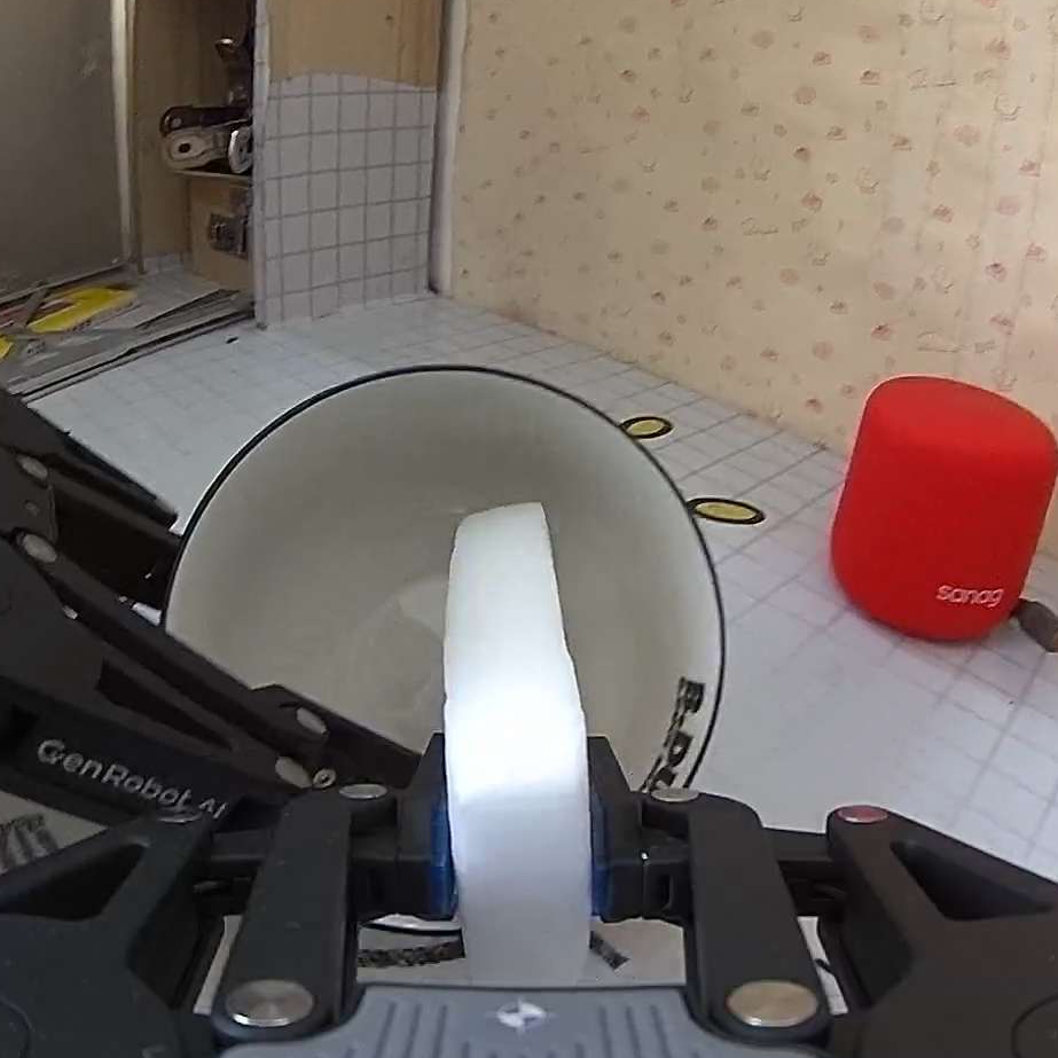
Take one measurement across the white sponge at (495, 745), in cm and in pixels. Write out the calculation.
Real span ≈ 1.6 cm
Endpoints: (445, 748), (586, 742)
Apparent span = √((586 - 445)² + (748 - 742)²) = 141 px
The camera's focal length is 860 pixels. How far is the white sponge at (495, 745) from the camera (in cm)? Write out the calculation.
Depth = focal length × real span / apparent span = 860 × 1.6 / 141 = 9.8 cm
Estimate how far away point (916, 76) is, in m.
0.309
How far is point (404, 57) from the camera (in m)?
0.483
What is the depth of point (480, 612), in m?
0.118
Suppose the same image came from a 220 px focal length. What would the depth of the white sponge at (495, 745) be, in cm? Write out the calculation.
Depth = focal length × real span / apparent span = 220 × 1.6 / 141 = 2.5 cm
